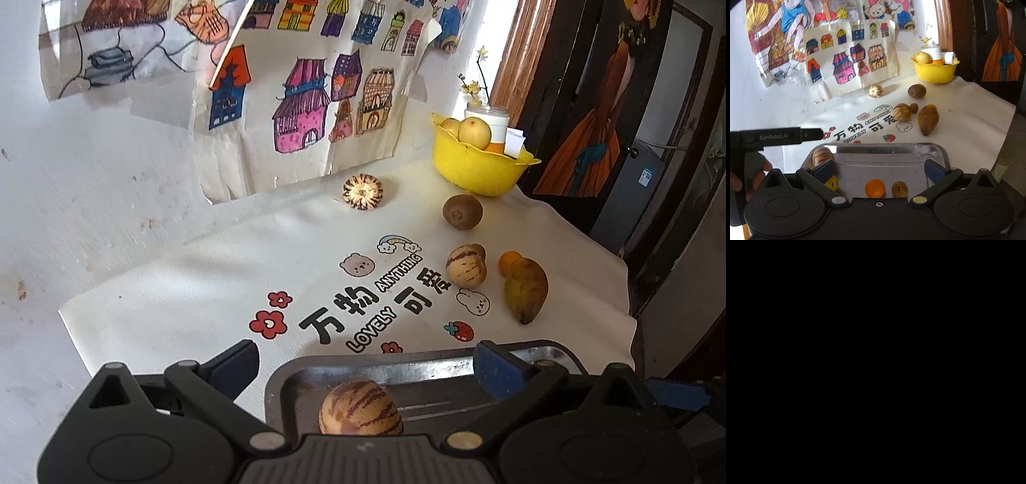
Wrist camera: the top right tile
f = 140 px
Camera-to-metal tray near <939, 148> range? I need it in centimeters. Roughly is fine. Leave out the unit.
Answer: 27
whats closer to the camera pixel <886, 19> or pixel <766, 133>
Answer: pixel <766, 133>
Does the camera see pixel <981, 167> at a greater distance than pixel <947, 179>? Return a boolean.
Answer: True
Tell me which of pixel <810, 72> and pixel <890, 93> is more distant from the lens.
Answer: pixel <890, 93>
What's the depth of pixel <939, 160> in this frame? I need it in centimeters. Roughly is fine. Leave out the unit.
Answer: 25
